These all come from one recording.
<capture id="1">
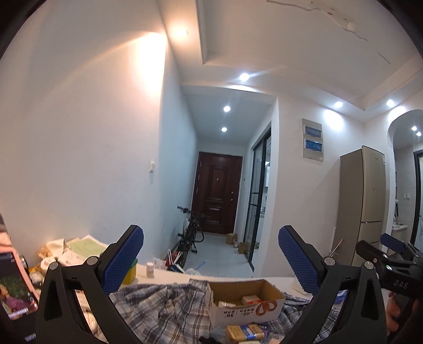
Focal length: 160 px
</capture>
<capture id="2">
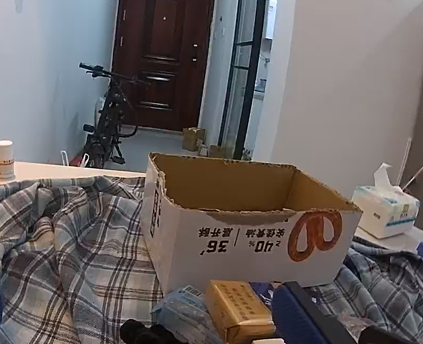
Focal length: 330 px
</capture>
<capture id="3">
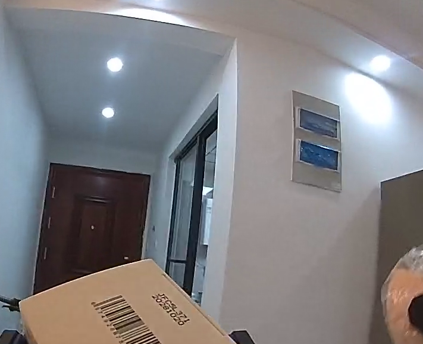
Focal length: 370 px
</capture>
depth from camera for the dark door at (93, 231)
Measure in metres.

3.96

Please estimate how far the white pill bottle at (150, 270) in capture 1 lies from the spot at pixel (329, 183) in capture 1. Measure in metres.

2.01

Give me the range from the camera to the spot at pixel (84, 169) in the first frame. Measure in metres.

0.61

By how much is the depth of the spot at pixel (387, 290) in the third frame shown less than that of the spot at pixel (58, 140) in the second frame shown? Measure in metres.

1.83

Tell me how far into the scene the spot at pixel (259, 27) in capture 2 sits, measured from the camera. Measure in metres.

2.36

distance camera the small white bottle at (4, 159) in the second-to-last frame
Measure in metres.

0.43

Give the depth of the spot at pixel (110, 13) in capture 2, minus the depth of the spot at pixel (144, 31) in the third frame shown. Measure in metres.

1.24

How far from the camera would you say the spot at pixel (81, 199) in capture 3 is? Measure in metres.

4.00

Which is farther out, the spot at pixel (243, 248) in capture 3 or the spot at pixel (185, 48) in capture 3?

spot at pixel (185, 48) in capture 3

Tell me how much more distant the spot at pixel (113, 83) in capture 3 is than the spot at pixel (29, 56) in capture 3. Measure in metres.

0.40

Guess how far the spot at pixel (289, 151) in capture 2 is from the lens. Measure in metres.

1.67

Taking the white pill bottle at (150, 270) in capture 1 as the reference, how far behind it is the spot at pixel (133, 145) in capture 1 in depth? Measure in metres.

0.51

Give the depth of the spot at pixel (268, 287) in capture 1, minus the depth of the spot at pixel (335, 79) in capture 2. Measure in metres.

-1.15

